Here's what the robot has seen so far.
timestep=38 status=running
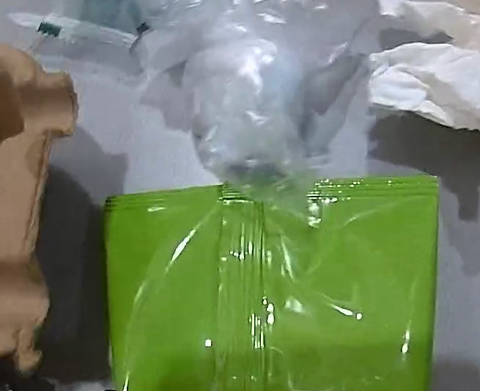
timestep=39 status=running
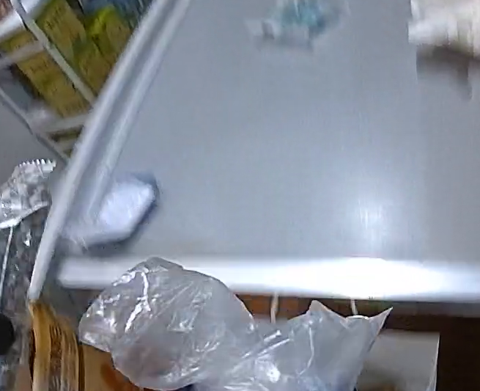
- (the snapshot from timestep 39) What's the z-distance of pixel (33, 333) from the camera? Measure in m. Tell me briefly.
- Roughly 0.807 metres.
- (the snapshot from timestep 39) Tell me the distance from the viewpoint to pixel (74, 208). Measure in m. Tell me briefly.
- That's 0.342 metres.
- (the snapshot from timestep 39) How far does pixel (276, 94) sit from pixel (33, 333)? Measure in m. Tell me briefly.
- Close to 0.721 metres.
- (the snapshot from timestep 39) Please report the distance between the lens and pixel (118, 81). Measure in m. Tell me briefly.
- Its depth is about 0.412 metres.
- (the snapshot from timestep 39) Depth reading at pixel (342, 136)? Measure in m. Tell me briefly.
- It's 0.303 metres away.
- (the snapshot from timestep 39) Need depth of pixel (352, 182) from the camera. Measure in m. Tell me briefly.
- 0.279 metres from the camera.
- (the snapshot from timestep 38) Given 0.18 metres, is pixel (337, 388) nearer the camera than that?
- yes
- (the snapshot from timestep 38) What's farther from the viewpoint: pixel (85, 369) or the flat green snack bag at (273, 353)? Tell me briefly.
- I'd go with pixel (85, 369).
